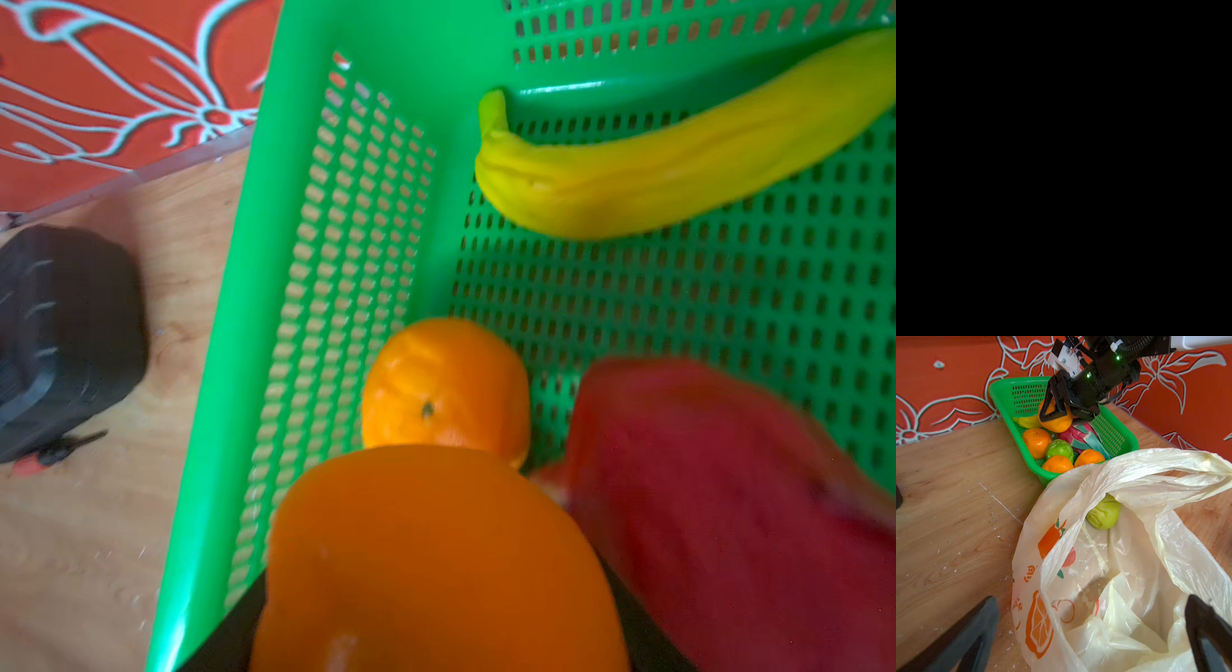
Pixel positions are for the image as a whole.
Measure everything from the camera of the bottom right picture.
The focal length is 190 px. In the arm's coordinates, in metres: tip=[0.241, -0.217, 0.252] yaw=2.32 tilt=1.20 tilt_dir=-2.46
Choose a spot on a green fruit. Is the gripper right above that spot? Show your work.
Green fruit: pixel (1104, 514)
Going straight down, the gripper lands at: (1070, 639)
Gap right in the picture ≈ 0.059 m
Gap up in the picture ≈ 0.194 m
Picture right, in the arm's axes = (cos(yaw), sin(yaw)) = (cos(2.32), sin(2.32)) = (-0.681, 0.732)
Picture up, in the arm's axes = (-sin(yaw), cos(yaw)) = (-0.732, -0.681)
Move = gap right × picture right + gap up × picture up = 0.059 × (-0.681, 0.732) + 0.194 × (-0.732, -0.681) = (-0.182, -0.089) m
New position = tip + move = (0.241, -0.217) + (-0.182, -0.089) = (0.059, -0.306) m
Length of the move = √((-0.182)² + (-0.089)²) = 0.203 m
Lined up (within 0.02 m)? 0.203 ≥ 0.02, so no
